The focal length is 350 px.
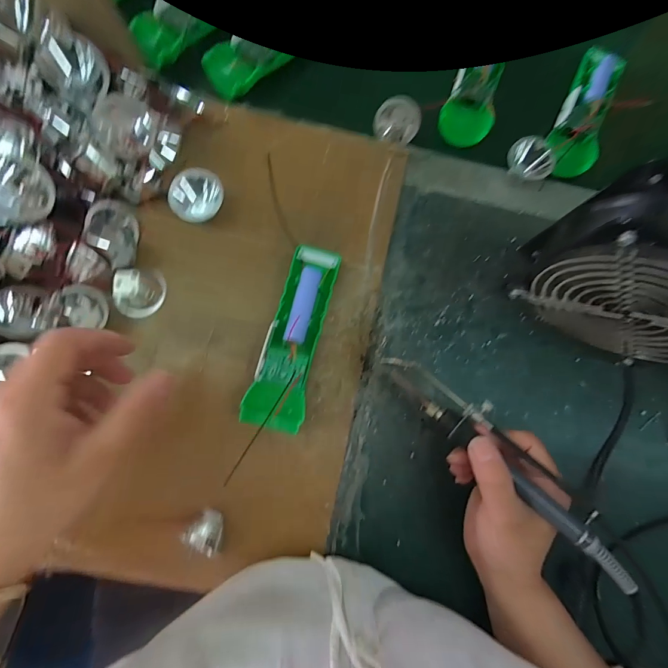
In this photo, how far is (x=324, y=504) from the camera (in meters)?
0.301

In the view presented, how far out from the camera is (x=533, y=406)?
32.7 cm

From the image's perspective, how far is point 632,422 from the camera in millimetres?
320

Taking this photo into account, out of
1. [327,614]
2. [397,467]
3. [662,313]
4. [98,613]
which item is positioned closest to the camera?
[327,614]

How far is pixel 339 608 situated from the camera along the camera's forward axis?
215 mm

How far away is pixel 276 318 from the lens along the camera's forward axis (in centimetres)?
29.9

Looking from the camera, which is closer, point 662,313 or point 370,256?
point 662,313

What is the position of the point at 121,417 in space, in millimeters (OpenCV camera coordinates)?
(-115, 45, 189)

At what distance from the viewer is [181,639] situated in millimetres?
200

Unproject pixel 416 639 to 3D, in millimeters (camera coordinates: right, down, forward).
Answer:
(50, 185, 212)

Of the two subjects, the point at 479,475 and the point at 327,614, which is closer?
the point at 327,614

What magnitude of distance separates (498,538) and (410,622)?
79 mm

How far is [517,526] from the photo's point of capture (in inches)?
9.14

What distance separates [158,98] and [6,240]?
0.555 feet

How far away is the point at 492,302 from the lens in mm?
336

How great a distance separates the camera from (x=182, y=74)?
388mm

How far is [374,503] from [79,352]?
0.829 ft

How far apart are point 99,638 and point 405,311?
47.5 cm

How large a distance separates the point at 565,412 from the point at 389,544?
0.658 feet

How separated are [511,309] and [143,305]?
1.114ft

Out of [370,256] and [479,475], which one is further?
[370,256]

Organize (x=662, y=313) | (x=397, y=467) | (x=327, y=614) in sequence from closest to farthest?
(x=327, y=614) → (x=662, y=313) → (x=397, y=467)

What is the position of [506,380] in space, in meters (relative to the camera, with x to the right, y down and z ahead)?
(0.164, 0.044, 0.331)
